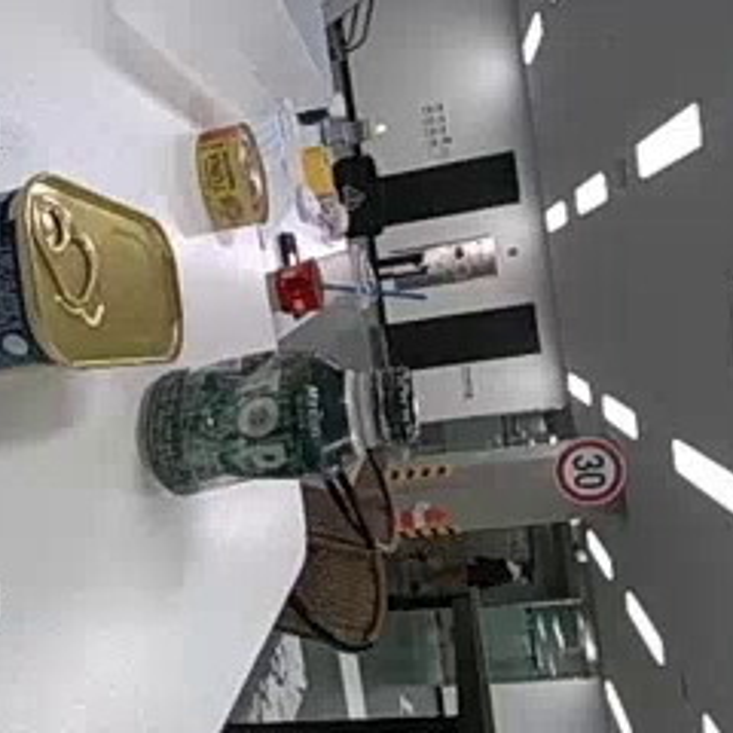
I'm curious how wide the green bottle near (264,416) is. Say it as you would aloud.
six centimetres
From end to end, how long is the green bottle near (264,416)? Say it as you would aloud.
thirteen centimetres
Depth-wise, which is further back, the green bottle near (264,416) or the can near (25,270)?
the green bottle
